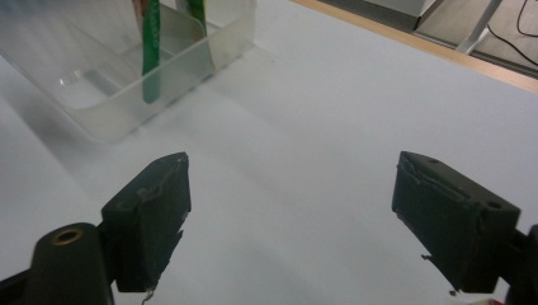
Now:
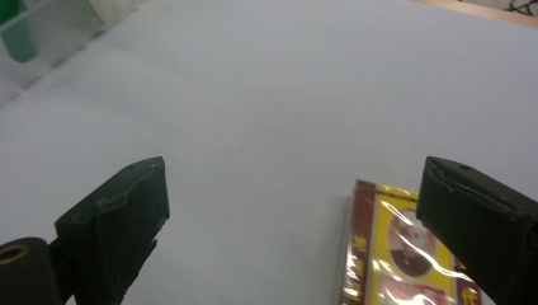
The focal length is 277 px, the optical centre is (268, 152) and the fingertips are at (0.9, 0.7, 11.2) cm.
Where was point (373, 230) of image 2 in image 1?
out of view
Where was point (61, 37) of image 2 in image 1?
[181, 81]
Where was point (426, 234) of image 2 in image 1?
out of view
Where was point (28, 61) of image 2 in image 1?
[153, 102]
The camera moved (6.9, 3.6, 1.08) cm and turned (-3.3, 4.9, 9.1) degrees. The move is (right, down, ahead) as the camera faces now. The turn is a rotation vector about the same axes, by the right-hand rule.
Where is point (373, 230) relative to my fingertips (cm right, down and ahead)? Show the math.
Same point in image 1: out of view, so can't triangulate
Depth by eye ≈ 13.6 cm
Right of the camera = (x - centre x) × depth / focal length = (373 - 268) × 13.6 / 277 = 5.2 cm
Down from the camera = (y - centre y) × depth / focal length = (230 - 152) × 13.6 / 277 = 3.8 cm
From the fingertips = (right, down, depth) - fingertips = (5.2, 3.8, 13.6) - (0.9, 0.7, 11.2) = (4.3, 3.1, 2.4) cm
Is that point where the fingertips would close? no
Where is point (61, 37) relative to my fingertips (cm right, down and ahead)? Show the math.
Same point in image 1: (181, 81)
Lens distortion: small
Corrected for the turn = (181, 81) rotated by (3.3, -4.9, -9.1) degrees = (141, 79)
Parallax in x = 141 - 61 = 80 px
Pixels from centre = 141 - 268 = -127 px
Depth = (focal length × move right - pixels from centre × move ahead) / parallax = (277 × 6.9 - (-127) × 1.08) / 80 = (1911.3 - (-137.16)) / 80 = 2048.46 / 80 = 25.6 cm
Right of the camera ≈ -19.4 cm
Down from the camera ≈ -10.7 cm
From the fingertips = (right, down, depth) - fingertips = (-19.4, -10.7, 25.6) - (0.9, 0.7, 11.2) = (-20.3, -11.4, 14.4) cm
Is that point where the fingertips would close? no
